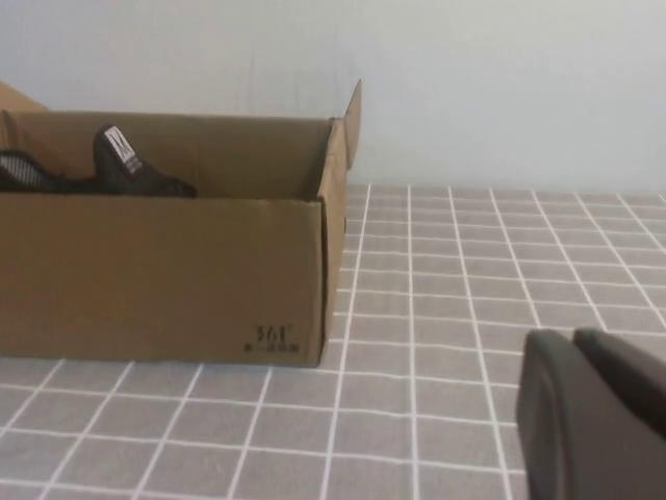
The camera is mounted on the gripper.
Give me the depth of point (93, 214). Estimated at 376 millimetres.
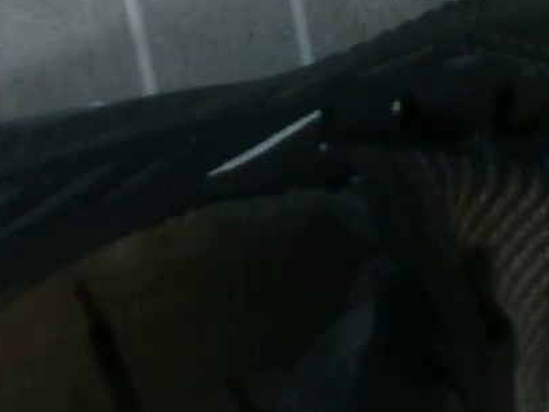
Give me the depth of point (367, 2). Estimated at 199 millimetres.
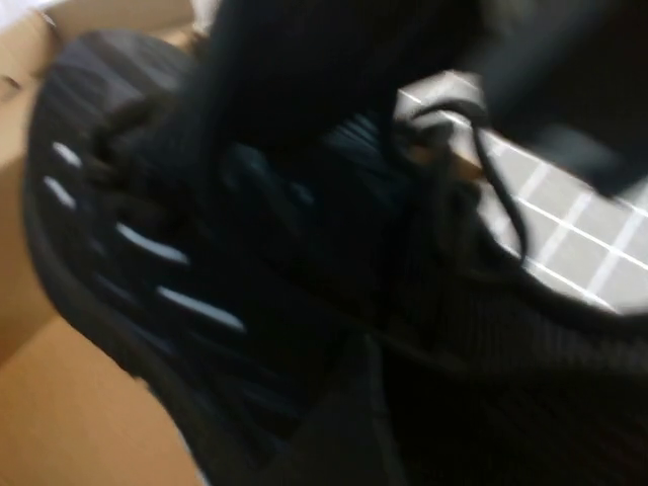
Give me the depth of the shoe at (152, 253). Estimated at 150 millimetres.
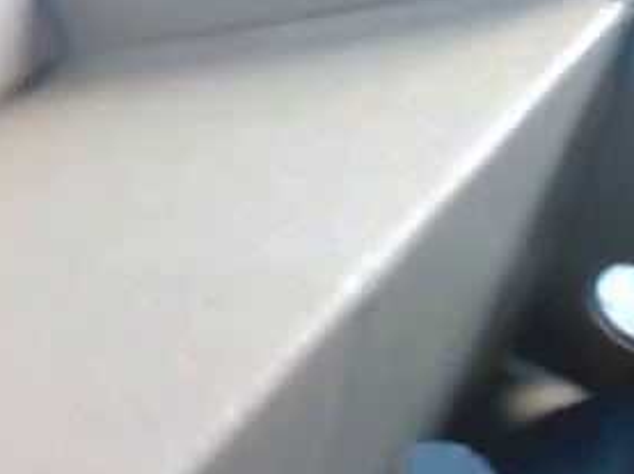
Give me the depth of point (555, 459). Estimated at 340 millimetres.
